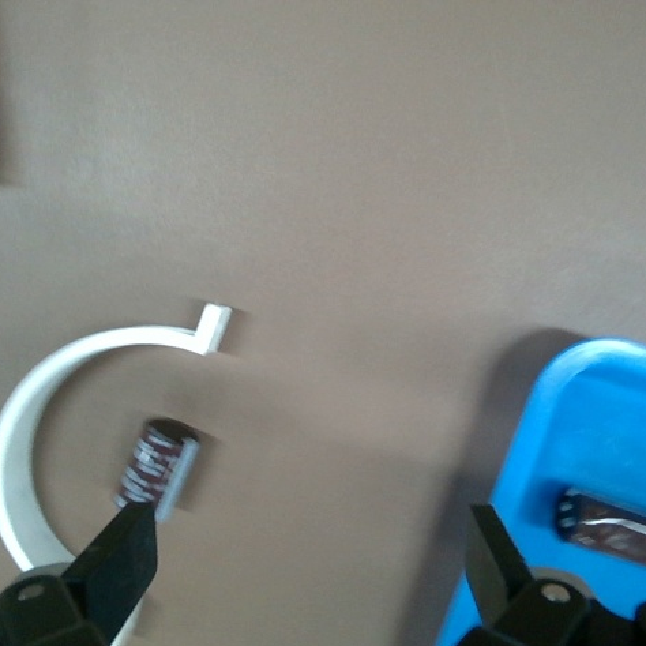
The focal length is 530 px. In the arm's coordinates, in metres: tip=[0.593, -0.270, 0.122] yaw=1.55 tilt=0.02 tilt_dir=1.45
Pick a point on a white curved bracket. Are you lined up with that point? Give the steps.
White curved bracket: pixel (29, 537)
Spot straight below the gripper: (320, 424)
Gap right in the picture ≈ -0.158 m
Gap up in the picture ≈ -0.054 m
Picture right, in the arm's axes = (cos(yaw), sin(yaw)) = (cos(1.55), sin(1.55)) = (0.021, 1.000)
Picture up, in the arm's axes = (-sin(yaw), cos(yaw)) = (-1.000, 0.021)
Move = gap right × picture right + gap up × picture up = -0.158 × (0.021, 1.000) + (-0.054) × (-1.000, 0.021) = (0.051, -0.159) m
Goal = tip + move = (0.593, -0.270) + (0.051, -0.159) = (0.644, -0.429) m
Length of the move = √(0.051² + (-0.159)²) = 0.167 m
Lined up (within 0.02 m)? 0.167 ≥ 0.02, so no
